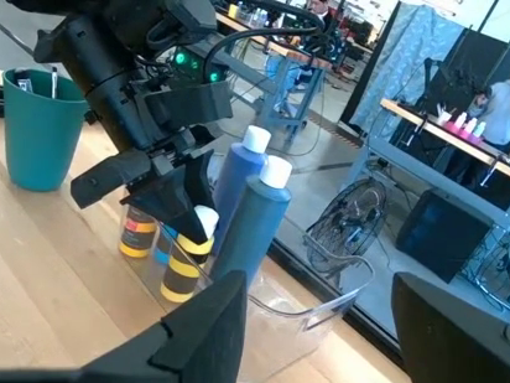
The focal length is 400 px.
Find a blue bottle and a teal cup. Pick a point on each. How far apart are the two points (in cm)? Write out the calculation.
Blue bottle: at (261, 206), depth ≈ 38.7 cm
Teal cup: at (45, 119), depth ≈ 42.6 cm
Gap in the image plane ≈ 25.2 cm
Depth gap = 42.6 - 38.7 = 3.9 cm
Total distance = √(gap in the image plane² + depth gap²) = √(25.2² + 3.9²) = 25.5 cm
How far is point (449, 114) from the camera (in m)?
2.91
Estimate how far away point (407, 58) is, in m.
4.00
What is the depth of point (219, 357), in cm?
7.8
